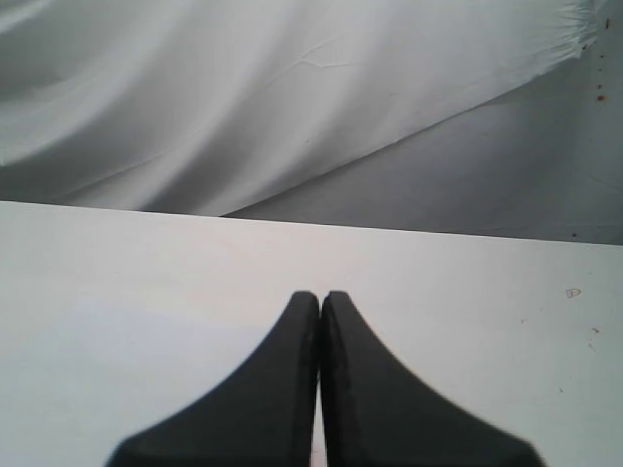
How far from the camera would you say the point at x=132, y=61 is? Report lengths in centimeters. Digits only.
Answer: 103.2
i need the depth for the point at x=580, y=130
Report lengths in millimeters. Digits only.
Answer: 808
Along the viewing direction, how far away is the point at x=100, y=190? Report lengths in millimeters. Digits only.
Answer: 1240
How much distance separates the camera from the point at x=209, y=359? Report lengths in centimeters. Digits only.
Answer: 47.1
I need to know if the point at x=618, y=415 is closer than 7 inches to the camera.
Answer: no
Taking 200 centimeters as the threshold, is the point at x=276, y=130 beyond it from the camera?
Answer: no
